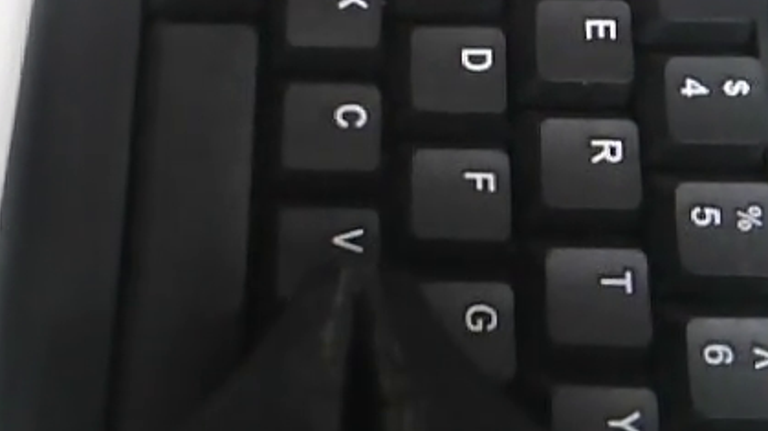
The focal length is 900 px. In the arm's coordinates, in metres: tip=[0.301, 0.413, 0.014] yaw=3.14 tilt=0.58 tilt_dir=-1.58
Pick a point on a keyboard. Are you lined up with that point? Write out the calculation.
Keyboard: pixel (534, 17)
Going straight down, the gripper lands at: (356, 379)
Gap right in the picture ≈ 0.027 m
Gap up in the picture ≈ 0.054 m
Picture right, in the arm's axes = (cos(yaw), sin(yaw)) = (cos(3.14), sin(3.14)) = (-1.000, 0.002)
Picture up, in the arm's axes = (-sin(yaw), cos(yaw)) = (-0.002, -1.000)
Move = gap right * picture right + gap up * picture up = 0.027 * (-1.000, 0.002) + 0.054 * (-0.002, -1.000) = (-0.027, -0.054) m
Goal = tip + move = (0.301, 0.413) + (-0.027, -0.054) = (0.274, 0.359) m
Distance to move = sqrt((-0.027)^2 + (-0.054)^2) = 0.060 m
Lined up (within 0.02 m)? 0.060 >= 0.02, so no
